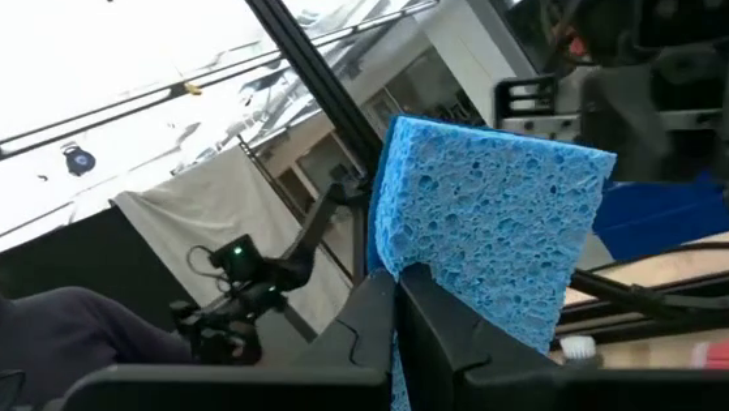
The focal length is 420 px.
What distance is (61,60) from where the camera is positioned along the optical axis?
102.87 inches

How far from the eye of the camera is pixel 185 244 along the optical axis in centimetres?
222.3

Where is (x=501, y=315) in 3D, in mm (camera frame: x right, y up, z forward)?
(36, -29, 112)

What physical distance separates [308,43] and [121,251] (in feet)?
6.155

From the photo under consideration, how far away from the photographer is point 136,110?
3.006 m

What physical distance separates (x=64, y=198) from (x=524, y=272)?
3001 millimetres

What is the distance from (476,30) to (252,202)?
3.398 meters

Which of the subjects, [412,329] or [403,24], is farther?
[403,24]

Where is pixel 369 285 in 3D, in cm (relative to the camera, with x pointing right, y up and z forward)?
(0.1, -1.7, 9.1)

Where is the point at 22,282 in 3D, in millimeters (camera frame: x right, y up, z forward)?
(-1468, -330, 1729)

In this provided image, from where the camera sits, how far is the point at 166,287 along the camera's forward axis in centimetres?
206.4

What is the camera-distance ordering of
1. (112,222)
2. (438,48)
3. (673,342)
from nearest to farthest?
(673,342)
(112,222)
(438,48)

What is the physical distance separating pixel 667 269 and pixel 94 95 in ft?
11.020

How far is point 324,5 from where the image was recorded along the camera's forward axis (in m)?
4.316

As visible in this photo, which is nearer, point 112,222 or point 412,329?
point 412,329

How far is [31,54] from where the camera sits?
8.054 feet

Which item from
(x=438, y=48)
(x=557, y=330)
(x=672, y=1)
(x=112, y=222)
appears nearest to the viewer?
(x=672, y=1)

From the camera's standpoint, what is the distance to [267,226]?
261.0 centimetres

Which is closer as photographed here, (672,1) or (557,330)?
(672,1)

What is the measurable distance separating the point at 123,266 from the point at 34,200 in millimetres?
903

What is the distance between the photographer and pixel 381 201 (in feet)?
0.376

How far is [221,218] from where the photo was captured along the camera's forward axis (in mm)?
2431

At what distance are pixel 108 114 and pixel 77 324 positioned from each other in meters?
2.663
